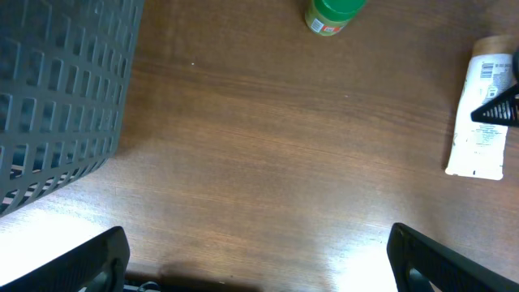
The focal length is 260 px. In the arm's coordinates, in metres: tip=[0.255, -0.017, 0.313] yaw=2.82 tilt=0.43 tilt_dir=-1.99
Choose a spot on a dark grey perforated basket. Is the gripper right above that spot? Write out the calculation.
Dark grey perforated basket: pixel (69, 37)
Going straight down, the gripper lands at: (251, 162)
Gap right in the picture ≈ -0.163 m
Gap up in the picture ≈ 0.125 m
Picture right, in the arm's axes = (cos(yaw), sin(yaw)) = (cos(2.82), sin(2.82)) = (-0.949, 0.316)
Picture up, in the arm's axes = (-sin(yaw), cos(yaw)) = (-0.316, -0.949)
Move = gap right × picture right + gap up × picture up = -0.163 × (-0.949, 0.316) + 0.125 × (-0.316, -0.949) = (0.115, -0.170) m
Goal = tip + move = (0.255, -0.017) + (0.115, -0.170) = (0.370, -0.187) m
Distance to move = √(0.115² + (-0.170)²) = 0.205 m
Lined up (within 0.02 m)? 0.205 ≥ 0.02, so no
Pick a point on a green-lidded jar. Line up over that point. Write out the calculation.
Green-lidded jar: pixel (330, 13)
Going straight down, the gripper lands at: (251, 162)
Gap right in the picture ≈ 0.102 m
Gap up in the picture ≈ 0.204 m
Picture right, in the arm's axes = (cos(yaw), sin(yaw)) = (cos(2.82), sin(2.82)) = (-0.949, 0.316)
Picture up, in the arm's axes = (-sin(yaw), cos(yaw)) = (-0.316, -0.949)
Move = gap right × picture right + gap up × picture up = 0.102 × (-0.949, 0.316) + 0.204 × (-0.316, -0.949) = (-0.161, -0.161) m
Goal = tip + move = (0.255, -0.017) + (-0.161, -0.161) = (0.094, -0.178) m
Distance to move = √((-0.161)² + (-0.161)²) = 0.228 m
Already lined up (within 0.02 m)? 0.228 ≥ 0.02, so no
